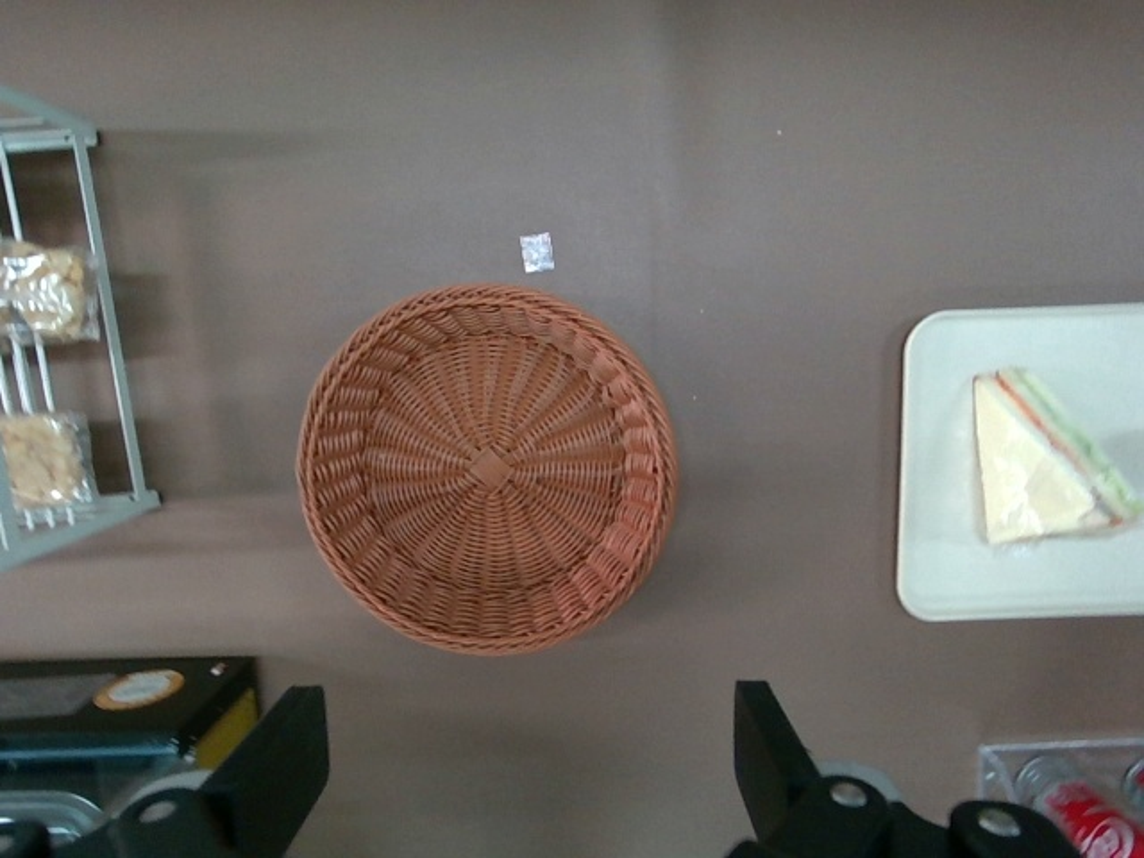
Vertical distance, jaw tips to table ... 0.431 metres.
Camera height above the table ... 0.586 metres.
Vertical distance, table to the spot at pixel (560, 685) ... 0.000 metres.
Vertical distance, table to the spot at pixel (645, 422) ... 0.050 metres.
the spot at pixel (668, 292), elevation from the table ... 0.000 metres.
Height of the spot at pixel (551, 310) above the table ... 0.058 metres.
